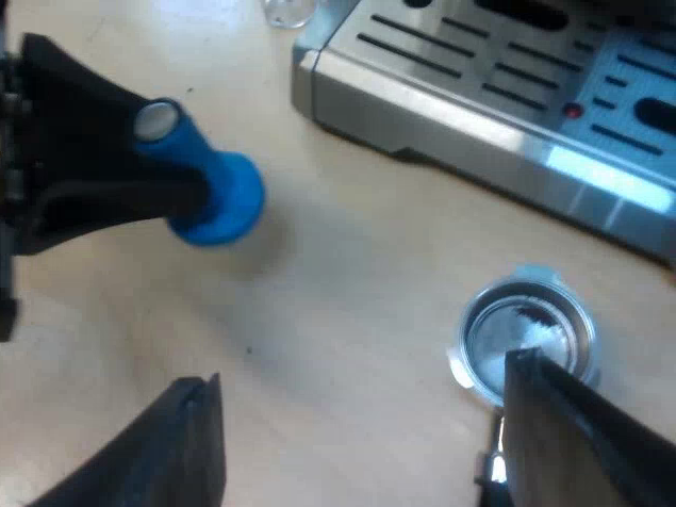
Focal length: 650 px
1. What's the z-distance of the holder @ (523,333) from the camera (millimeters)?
That's 301 millimeters.
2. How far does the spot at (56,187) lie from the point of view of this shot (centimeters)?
Around 23.1 centimeters.
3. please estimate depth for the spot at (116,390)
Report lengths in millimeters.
Maybe 361 millimeters.
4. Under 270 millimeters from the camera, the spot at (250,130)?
No
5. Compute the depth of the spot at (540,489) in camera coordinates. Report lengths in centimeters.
Somewhere near 10.3 centimeters.
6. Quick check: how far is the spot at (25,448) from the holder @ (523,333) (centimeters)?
About 26.8 centimeters apart.
